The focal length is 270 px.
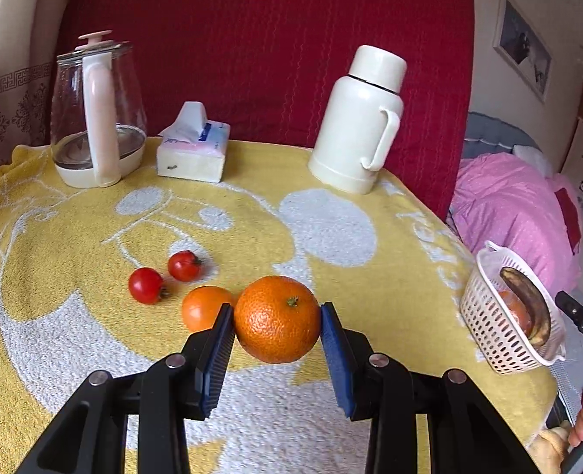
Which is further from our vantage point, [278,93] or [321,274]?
[278,93]

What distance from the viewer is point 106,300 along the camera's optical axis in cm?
17.8

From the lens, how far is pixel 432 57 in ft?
2.773

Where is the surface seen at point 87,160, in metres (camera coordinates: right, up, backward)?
(-0.255, 0.099, -0.255)

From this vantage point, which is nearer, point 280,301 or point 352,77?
point 280,301

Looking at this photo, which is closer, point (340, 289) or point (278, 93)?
point (340, 289)

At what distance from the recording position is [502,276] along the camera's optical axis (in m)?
0.294

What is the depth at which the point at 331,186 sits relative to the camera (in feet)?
1.433

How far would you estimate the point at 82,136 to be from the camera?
0.789 ft

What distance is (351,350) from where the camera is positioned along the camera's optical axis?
8.4 cm

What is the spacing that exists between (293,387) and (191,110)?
0.400 meters

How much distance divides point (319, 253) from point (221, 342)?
0.694 ft

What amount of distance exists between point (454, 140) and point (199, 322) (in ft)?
4.288

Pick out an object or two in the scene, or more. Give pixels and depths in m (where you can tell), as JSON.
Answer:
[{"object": "dark red quilted cover", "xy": [261, 42], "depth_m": 0.699}, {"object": "yellow towel", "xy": [62, 224], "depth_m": 0.211}, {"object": "cream thermos", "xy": [360, 124], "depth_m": 0.371}, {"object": "clear glass kettle", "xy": [97, 115]}]

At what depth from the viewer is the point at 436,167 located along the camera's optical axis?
1.061 meters

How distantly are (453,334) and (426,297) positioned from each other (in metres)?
0.056

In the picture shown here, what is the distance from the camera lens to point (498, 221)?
37.87 inches

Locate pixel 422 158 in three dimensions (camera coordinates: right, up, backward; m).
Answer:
(0.567, 0.339, -1.022)
